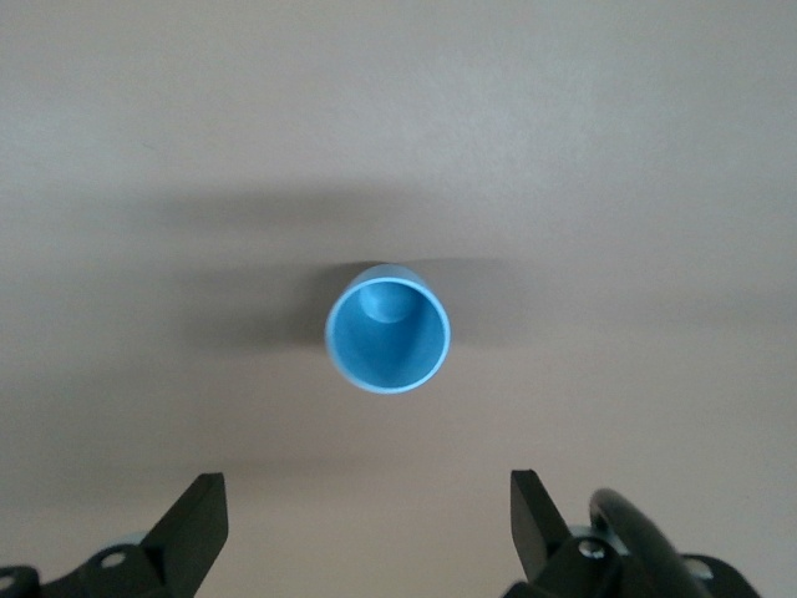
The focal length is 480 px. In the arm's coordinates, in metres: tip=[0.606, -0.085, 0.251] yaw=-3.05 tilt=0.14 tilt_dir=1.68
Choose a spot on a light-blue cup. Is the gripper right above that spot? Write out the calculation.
Light-blue cup: at (389, 329)
Going straight down, the gripper lands at: (384, 296)
Gap right in the picture ≈ 0.004 m
Gap up in the picture ≈ -0.026 m
Picture right, in the arm's axes = (cos(yaw), sin(yaw)) = (cos(-3.05), sin(-3.05)) = (-0.996, -0.091)
Picture up, in the arm's axes = (-sin(yaw), cos(yaw)) = (0.091, -0.996)
Move = gap right · picture right + gap up · picture up = 0.004 · (-0.996, -0.091) + (-0.026) · (0.091, -0.996) = (-0.006, 0.026) m
Goal = tip + move = (0.606, -0.085) + (-0.006, 0.026) = (0.600, -0.059) m
Distance to move = √((-0.006)² + 0.026²) = 0.027 m
Lined up (within 0.02 m)? 0.027 ≥ 0.02, so no
